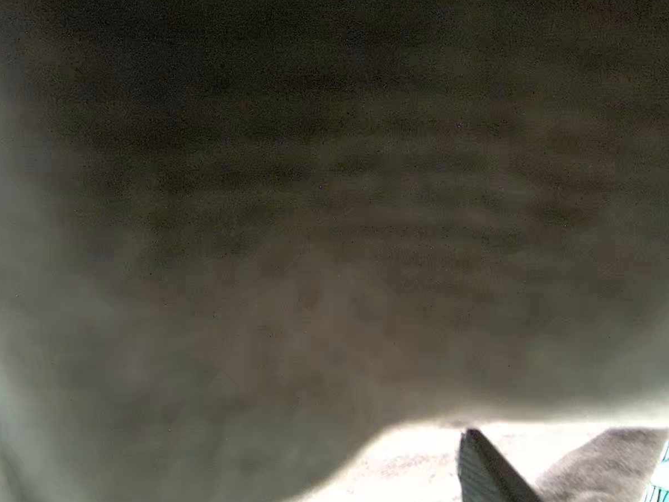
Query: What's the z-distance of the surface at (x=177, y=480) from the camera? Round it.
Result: Depth: 8 cm.
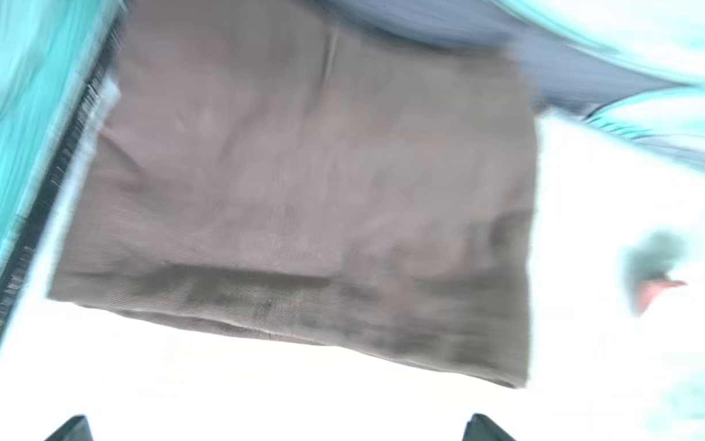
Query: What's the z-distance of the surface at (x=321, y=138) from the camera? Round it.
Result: Depth: 29 cm.
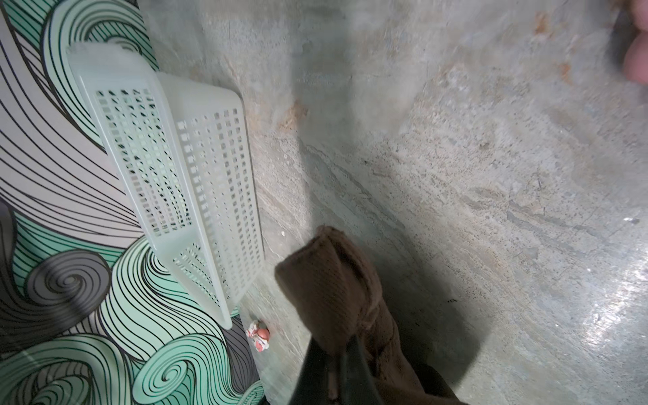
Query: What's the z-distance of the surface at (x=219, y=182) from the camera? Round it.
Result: Depth: 27 cm.
